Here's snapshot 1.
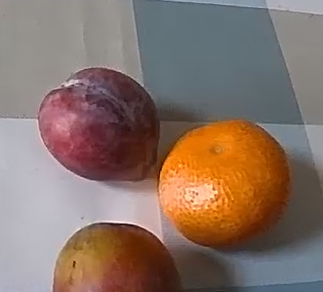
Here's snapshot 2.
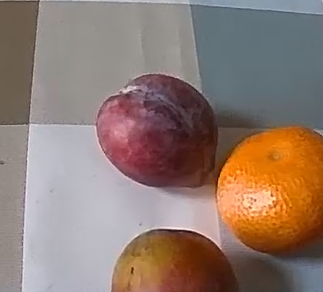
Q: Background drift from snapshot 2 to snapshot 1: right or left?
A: left
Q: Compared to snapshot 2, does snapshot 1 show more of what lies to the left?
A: no
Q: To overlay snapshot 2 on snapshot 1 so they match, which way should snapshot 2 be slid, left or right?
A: left
